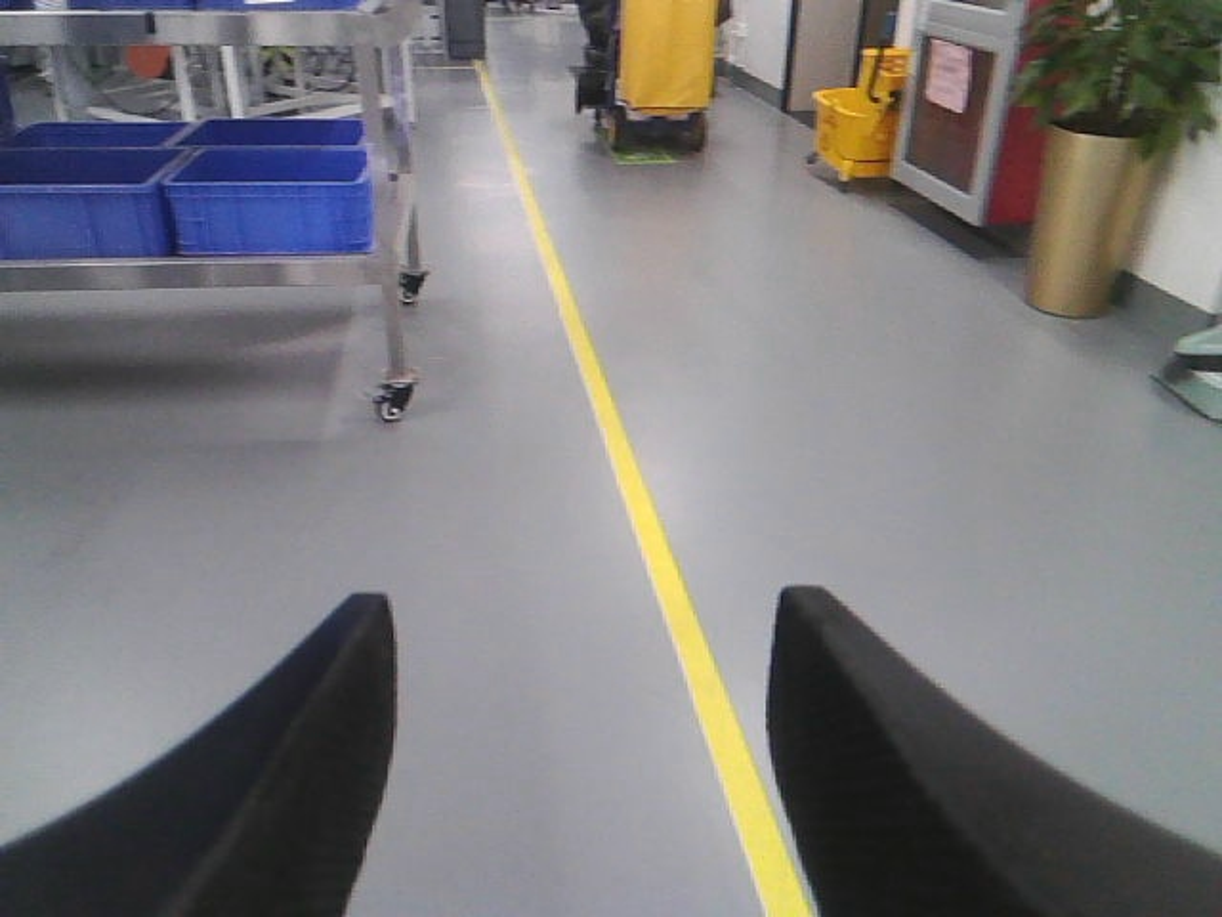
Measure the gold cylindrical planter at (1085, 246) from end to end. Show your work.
True size ~ 53.2 cm
Endpoints: (1075, 316), (1103, 136)
Apparent size = sqrt((1103 - 1075)**2 + (316 - 136)**2) = 182 px
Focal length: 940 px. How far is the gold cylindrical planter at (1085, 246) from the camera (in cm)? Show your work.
Depth = focal length * true size / apparent size = 940 * 53.2 / 182 = 274.8 cm
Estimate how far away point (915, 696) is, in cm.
9.2
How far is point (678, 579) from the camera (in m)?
1.73
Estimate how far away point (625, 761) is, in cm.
135.5
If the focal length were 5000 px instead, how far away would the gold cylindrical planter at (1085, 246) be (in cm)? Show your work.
Depth = focal length * true size / apparent size = 5000 * 53.2 / 182 = 1461.5 cm
